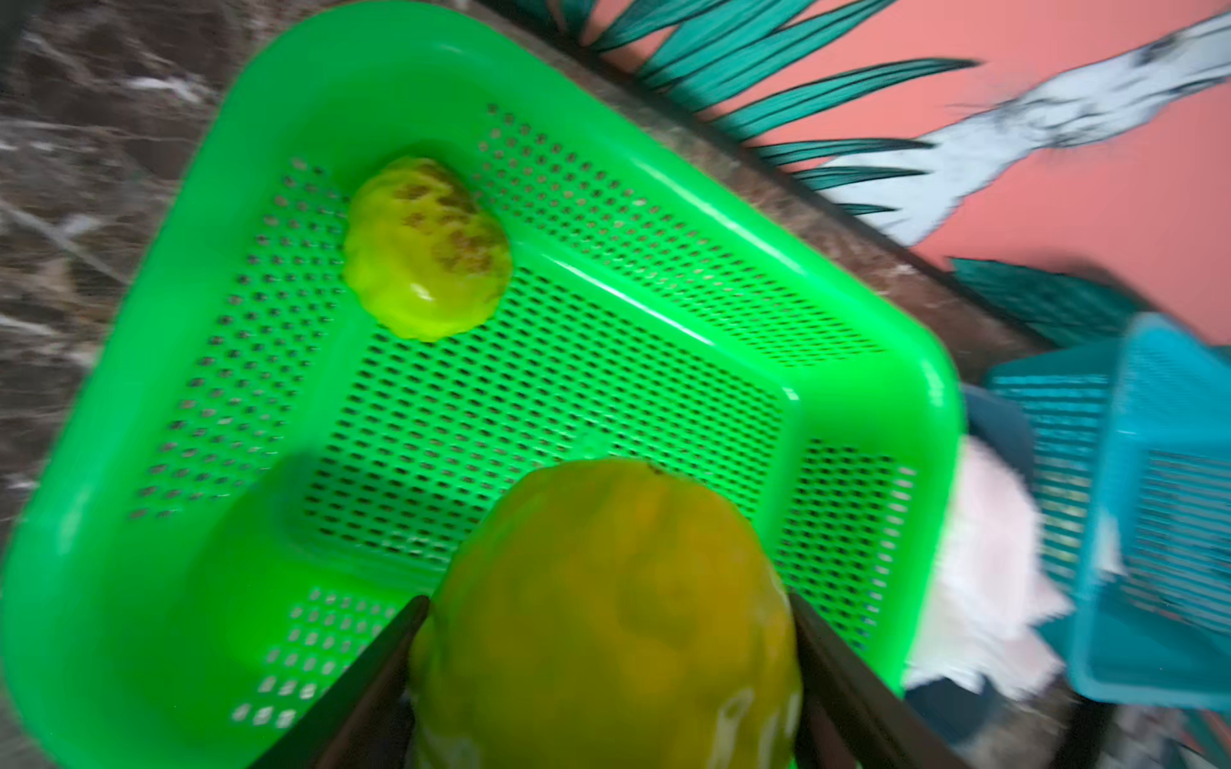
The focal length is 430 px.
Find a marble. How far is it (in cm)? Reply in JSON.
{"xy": [117, 75], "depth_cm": 19.8}
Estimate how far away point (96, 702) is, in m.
0.128
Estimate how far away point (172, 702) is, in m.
0.141
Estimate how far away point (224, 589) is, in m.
0.172
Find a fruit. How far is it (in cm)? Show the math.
Position in the image: (429, 265)
Edges: (364, 307), (476, 206)
Apparent size = √((476 - 364)² + (307 - 206)²) = 151 px
True size ≈ 6.1 cm
Depth = focal length × true size / apparent size = 430 × 6.1 / 151 = 17.4 cm
